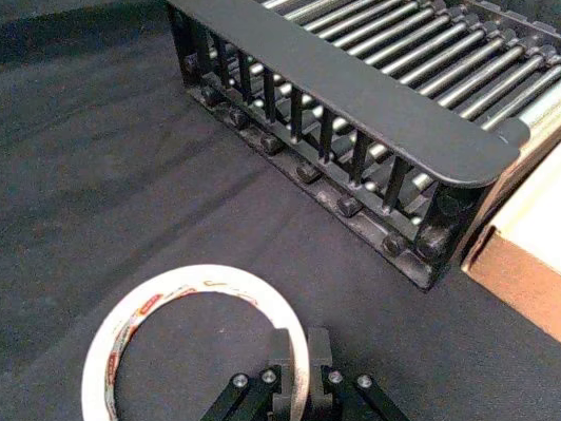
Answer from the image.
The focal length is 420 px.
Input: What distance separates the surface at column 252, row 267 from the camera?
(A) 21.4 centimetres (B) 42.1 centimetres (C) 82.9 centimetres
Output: A
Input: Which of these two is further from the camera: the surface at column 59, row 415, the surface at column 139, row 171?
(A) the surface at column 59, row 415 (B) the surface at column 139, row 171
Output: B
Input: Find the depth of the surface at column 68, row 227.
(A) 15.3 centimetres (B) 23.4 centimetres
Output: B
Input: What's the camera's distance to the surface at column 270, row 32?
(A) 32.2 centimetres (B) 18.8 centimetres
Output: B
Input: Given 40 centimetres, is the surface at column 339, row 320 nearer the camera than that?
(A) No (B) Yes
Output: B
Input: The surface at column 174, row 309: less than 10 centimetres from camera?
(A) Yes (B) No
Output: B
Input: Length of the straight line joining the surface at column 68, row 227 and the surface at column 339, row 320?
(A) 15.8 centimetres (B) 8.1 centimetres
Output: A
